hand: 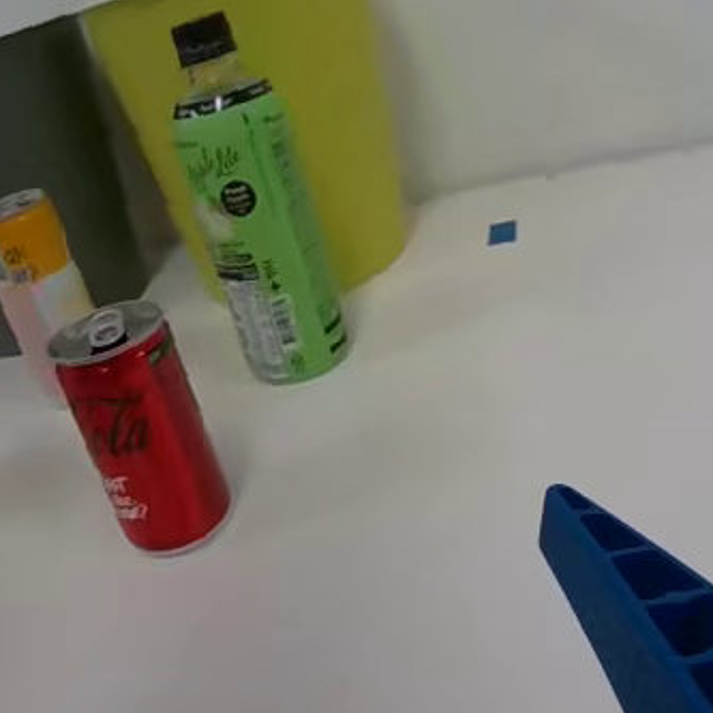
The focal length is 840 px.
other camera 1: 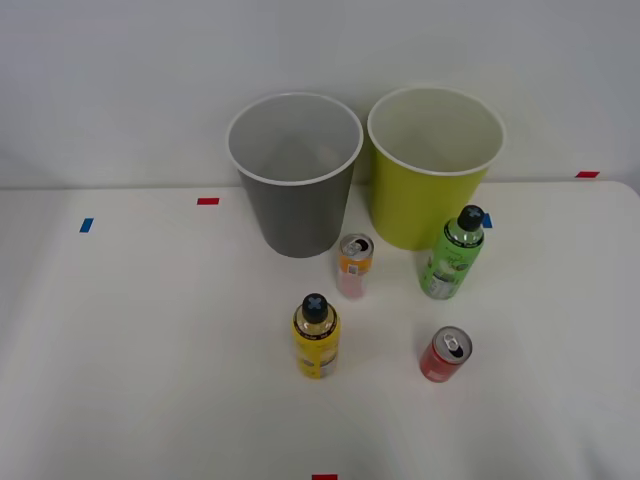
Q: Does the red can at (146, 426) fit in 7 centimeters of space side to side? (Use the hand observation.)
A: Yep
